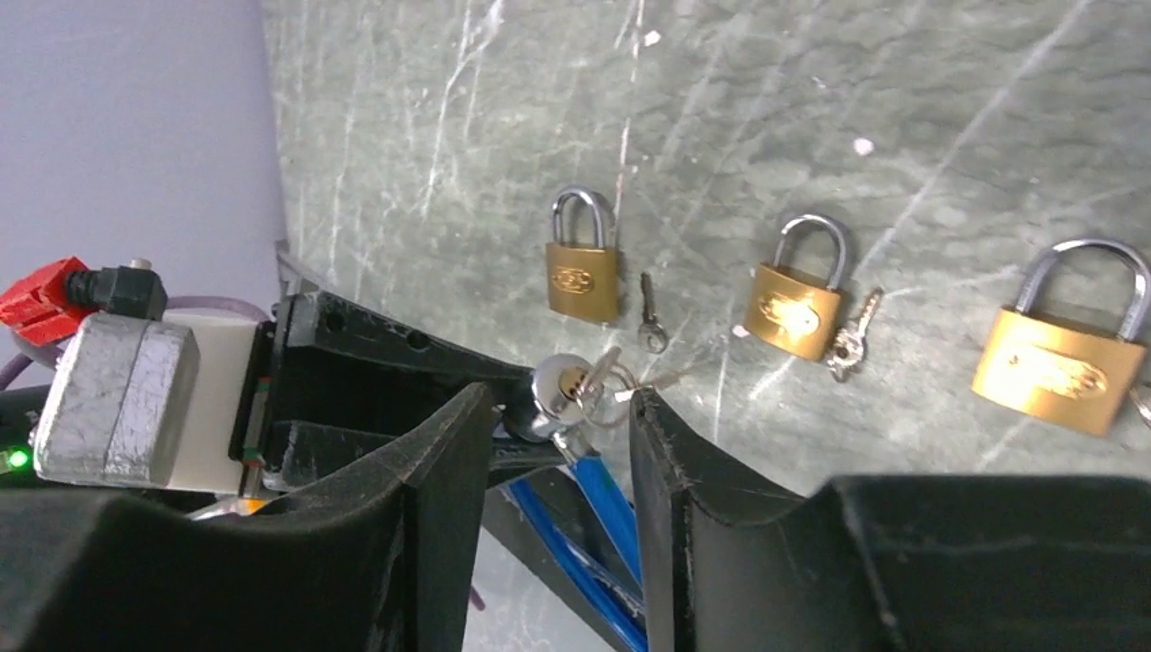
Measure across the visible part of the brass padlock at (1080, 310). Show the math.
Real size ≈ 5.8 cm
Opposite edges: (1038, 417), (1109, 240)
Size in the image = √((1109 − 1038)² + (417 − 240)²) = 191 px
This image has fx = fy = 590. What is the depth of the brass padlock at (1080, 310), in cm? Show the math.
Distance from the camera = focal length × real size ÷ size in the image = 590 × 5.8 ÷ 191 = 17.9 cm
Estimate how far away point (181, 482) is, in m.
0.18
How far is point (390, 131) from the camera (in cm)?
46.4
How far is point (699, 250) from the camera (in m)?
0.28
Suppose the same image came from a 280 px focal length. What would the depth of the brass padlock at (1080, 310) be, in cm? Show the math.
Distance from the camera = focal length × real size ÷ size in the image = 280 × 5.8 ÷ 191 = 8.5 cm
